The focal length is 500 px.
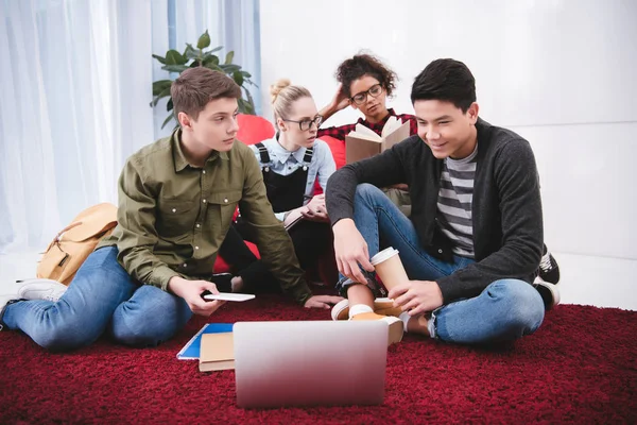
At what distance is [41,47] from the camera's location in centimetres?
260

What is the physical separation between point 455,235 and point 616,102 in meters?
1.69

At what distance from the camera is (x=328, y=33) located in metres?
3.40

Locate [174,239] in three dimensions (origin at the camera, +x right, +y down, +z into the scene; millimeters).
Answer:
(-404, 76, 1397)

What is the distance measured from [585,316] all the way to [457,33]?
190 centimetres

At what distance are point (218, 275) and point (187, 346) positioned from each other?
1.46 feet

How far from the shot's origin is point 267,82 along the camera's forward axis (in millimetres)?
3842

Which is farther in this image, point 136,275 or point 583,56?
point 583,56

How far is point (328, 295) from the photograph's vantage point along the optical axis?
1.60 meters

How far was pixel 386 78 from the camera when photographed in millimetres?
2150

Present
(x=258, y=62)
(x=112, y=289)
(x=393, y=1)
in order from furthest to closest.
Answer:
(x=258, y=62) → (x=393, y=1) → (x=112, y=289)

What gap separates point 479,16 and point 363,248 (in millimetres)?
2104

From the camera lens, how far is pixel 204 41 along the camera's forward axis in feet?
9.98

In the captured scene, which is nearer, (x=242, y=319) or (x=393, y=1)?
(x=242, y=319)

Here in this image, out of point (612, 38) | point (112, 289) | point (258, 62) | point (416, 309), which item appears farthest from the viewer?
point (258, 62)

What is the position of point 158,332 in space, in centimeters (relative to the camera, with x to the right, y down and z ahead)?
(-39, 29, 122)

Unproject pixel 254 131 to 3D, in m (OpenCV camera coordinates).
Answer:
(-0.30, -0.37, 2.29)

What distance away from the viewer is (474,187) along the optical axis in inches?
48.6

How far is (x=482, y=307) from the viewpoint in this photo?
110cm

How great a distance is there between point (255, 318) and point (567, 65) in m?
2.13

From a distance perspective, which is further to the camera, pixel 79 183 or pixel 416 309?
pixel 79 183

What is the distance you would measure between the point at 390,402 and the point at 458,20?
250cm

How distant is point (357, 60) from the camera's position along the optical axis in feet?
6.97
